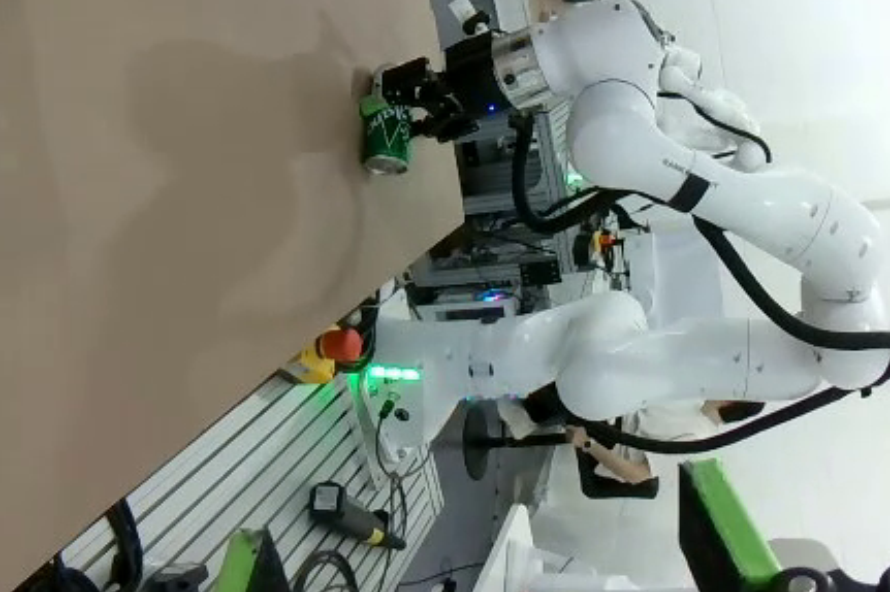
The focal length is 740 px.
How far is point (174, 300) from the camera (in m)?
0.530
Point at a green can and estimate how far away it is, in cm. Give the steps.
Location: (383, 118)
Opposite edges: (385, 100), (385, 174)
Size in pixels = 174 - 100 = 74 px
Real size ≈ 8.5 cm
Distance = focal length * real size / size in pixels = 740 * 8.5 / 74 = 85.0 cm
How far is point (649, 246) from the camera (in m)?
2.875
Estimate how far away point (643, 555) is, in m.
3.627
